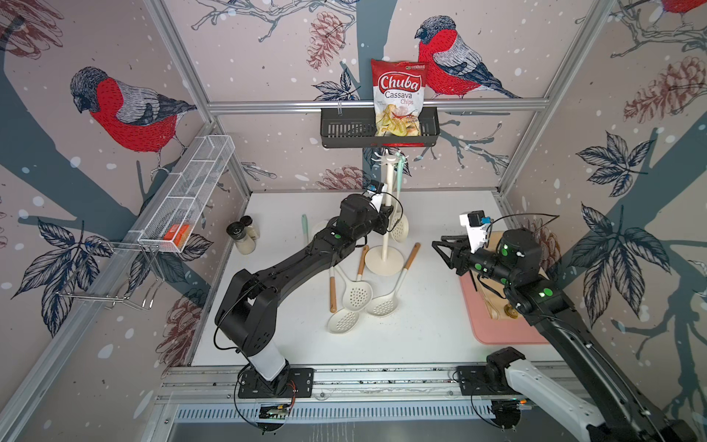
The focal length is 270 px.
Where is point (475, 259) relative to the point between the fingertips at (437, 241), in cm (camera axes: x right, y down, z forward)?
6.0, 3.2, -9.5
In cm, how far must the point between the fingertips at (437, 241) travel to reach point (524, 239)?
21.4
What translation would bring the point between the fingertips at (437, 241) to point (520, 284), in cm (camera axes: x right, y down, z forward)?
12.0, 7.0, -16.3
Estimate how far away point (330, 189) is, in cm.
127.9
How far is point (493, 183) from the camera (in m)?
1.25
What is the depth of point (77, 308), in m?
0.52
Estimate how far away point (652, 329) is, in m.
0.64
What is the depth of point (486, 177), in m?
1.25
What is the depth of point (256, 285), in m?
0.48
